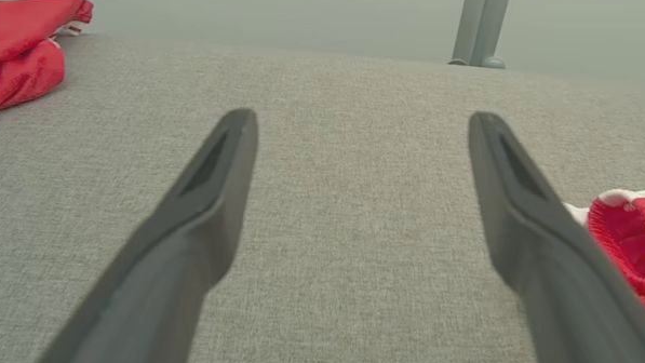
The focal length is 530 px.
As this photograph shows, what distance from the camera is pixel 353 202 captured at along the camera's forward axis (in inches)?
11.89

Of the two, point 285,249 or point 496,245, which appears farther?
point 285,249

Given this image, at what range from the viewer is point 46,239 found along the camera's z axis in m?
0.27

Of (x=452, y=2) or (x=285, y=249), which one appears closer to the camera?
(x=285, y=249)

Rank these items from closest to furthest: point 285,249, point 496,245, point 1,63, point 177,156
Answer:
point 496,245 < point 285,249 < point 177,156 < point 1,63

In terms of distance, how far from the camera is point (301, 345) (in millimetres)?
236

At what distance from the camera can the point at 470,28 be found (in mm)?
784

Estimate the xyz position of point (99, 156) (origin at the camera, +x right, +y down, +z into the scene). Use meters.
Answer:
(-0.133, -0.016, 0.321)

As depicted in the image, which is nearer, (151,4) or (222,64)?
(222,64)

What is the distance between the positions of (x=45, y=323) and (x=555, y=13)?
79.0 centimetres

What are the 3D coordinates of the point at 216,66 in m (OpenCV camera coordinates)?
(-0.089, -0.096, 0.435)

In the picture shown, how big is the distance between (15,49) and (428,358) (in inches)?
12.94

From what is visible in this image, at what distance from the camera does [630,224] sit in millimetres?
258

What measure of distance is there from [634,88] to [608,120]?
108 millimetres

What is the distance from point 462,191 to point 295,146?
0.353ft

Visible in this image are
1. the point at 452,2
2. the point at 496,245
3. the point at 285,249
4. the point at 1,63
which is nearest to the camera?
the point at 496,245

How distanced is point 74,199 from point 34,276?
5.1 centimetres

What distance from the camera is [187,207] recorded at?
8.0 cm

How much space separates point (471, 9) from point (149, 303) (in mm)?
789

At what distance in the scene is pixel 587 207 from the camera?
29.8 centimetres

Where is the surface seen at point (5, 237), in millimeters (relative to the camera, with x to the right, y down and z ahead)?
(-155, 27, 269)

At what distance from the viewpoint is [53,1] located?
43.8cm

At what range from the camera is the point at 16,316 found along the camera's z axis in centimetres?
23.8
